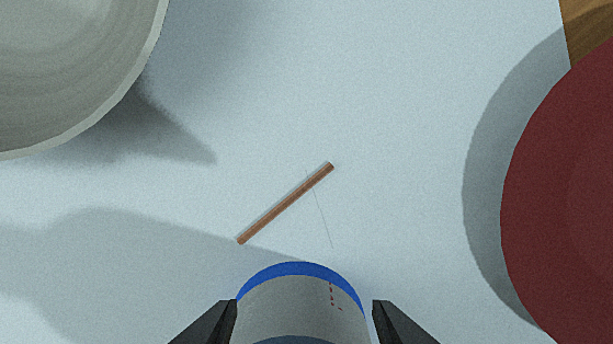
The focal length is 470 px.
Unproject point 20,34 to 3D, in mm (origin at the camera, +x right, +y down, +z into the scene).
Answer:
(-116, -56, 189)

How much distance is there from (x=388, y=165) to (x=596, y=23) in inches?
4.07

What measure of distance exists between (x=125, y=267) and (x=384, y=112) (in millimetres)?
137

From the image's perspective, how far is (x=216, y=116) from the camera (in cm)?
20.1

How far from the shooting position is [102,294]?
218mm

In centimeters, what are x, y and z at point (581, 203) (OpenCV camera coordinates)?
(12.0, 1.4, 20.5)

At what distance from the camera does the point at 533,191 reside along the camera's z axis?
0.194m

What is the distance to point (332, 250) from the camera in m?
0.214

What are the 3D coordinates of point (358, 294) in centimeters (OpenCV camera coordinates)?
(2.4, 5.7, 21.8)

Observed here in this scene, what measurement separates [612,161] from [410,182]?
86 millimetres

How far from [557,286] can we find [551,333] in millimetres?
20

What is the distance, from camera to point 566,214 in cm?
20.6

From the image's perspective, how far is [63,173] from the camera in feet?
0.675

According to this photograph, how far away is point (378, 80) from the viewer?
0.197m

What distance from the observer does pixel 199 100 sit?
19.9cm

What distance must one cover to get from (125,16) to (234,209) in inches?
3.58

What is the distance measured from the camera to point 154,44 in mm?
152

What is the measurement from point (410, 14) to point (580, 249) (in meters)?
0.129
